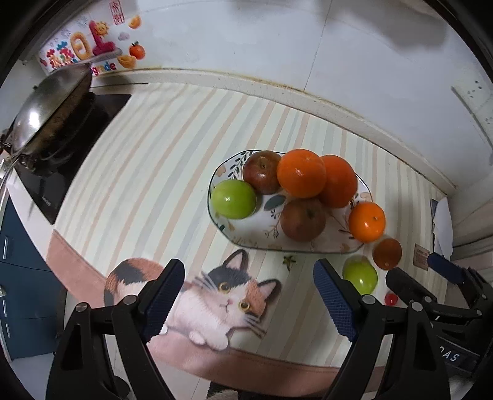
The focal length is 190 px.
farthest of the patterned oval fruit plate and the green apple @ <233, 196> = patterned oval fruit plate
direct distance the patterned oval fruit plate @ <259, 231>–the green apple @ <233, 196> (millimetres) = 69
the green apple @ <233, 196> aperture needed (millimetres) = 57
